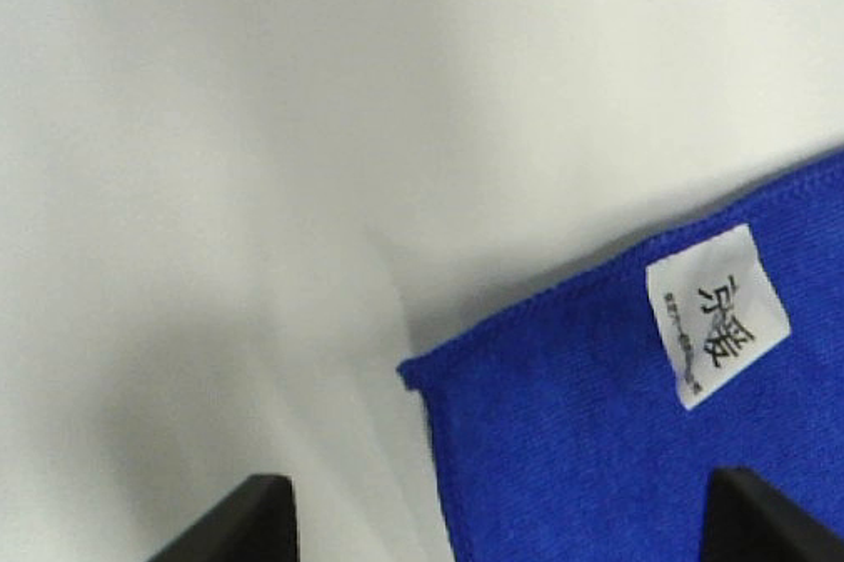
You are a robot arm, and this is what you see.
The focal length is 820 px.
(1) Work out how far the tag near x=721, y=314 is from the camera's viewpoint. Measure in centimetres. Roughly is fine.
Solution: 17 cm
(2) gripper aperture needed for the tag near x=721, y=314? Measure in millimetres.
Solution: 26 mm
